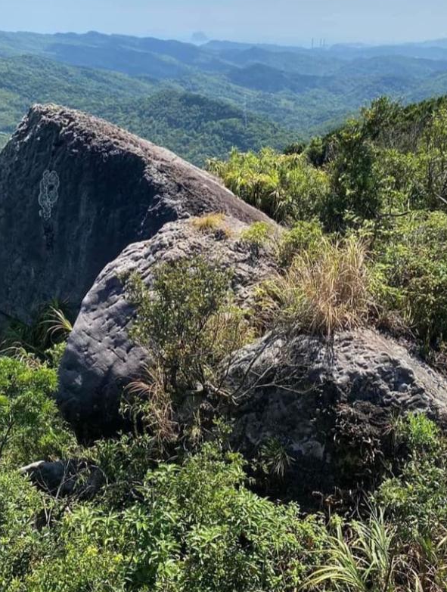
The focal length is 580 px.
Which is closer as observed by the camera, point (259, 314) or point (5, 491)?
point (5, 491)

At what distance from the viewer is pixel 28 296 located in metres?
11.3

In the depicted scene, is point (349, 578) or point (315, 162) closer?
point (349, 578)

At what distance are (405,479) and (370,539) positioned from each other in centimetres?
72

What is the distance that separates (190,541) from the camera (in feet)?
13.8

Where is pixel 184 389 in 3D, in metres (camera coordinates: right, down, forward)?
(-0.42, 0.97, 6.10)

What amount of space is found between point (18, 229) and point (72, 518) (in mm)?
8319

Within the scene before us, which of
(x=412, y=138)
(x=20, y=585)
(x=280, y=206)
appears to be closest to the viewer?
(x=20, y=585)

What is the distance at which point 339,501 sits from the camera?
524 cm

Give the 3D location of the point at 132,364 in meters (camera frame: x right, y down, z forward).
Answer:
(-1.06, 0.79, 6.70)

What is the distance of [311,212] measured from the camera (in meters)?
9.20

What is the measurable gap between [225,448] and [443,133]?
25.7 ft

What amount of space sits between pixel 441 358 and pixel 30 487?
13.4 feet

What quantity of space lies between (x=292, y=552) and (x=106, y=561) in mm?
1506

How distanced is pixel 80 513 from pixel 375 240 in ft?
15.6

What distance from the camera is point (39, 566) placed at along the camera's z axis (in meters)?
4.05

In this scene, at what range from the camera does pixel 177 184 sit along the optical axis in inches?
373

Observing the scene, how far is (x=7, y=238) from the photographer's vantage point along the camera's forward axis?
39.4ft

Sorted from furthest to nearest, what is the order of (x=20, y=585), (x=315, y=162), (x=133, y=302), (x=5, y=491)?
(x=315, y=162), (x=133, y=302), (x=5, y=491), (x=20, y=585)

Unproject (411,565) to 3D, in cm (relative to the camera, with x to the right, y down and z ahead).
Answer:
(136, 195, 443)

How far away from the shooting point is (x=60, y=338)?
994 cm

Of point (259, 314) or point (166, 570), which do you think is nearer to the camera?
point (166, 570)

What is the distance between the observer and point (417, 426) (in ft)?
15.9
